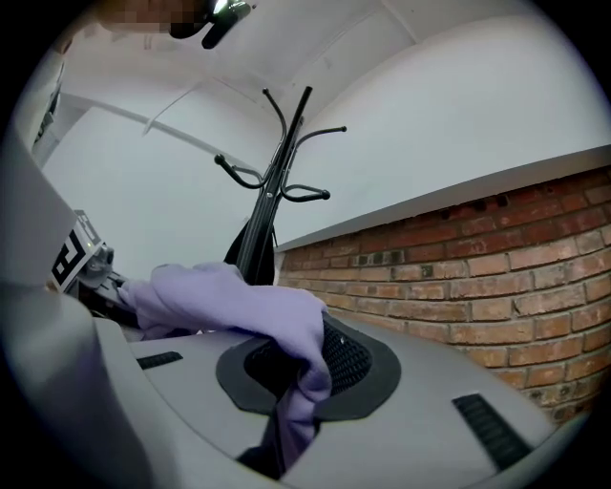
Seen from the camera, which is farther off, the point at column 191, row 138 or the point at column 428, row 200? the point at column 191, row 138
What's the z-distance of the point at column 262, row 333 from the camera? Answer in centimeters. 7.6 cm or so.
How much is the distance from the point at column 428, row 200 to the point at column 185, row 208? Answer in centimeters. ~137.1 cm
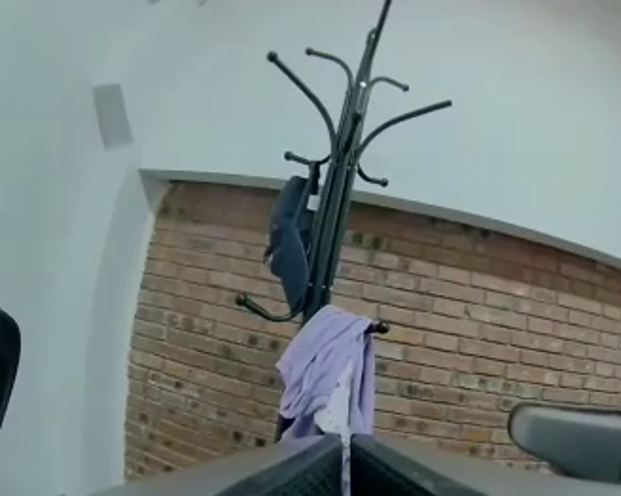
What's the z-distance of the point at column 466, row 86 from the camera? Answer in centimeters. 87.3 cm or so.
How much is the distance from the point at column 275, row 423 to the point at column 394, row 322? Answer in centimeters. ~52.5 cm
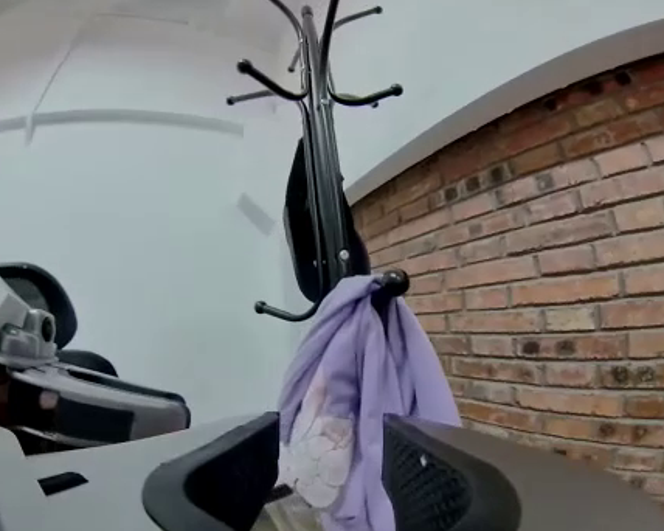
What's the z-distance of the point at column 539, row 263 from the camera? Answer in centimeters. 40.9 cm or so.
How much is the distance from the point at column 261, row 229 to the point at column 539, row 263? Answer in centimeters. ~113.6 cm
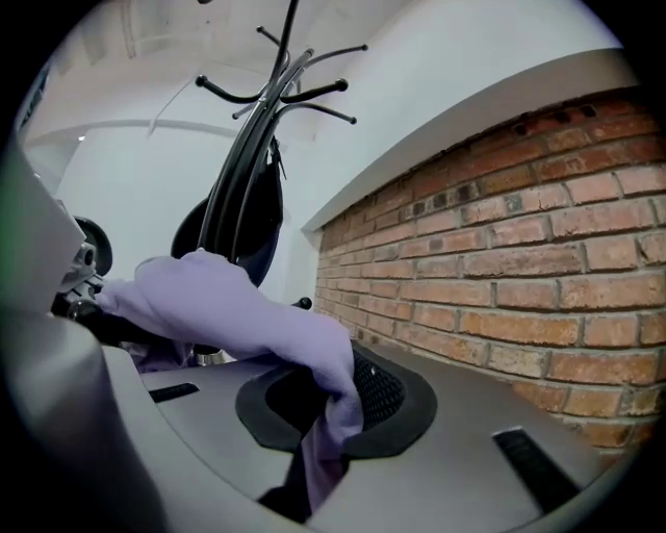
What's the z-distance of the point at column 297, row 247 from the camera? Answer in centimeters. 98.3 cm or so.
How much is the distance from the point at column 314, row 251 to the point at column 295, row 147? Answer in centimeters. ~87.8 cm
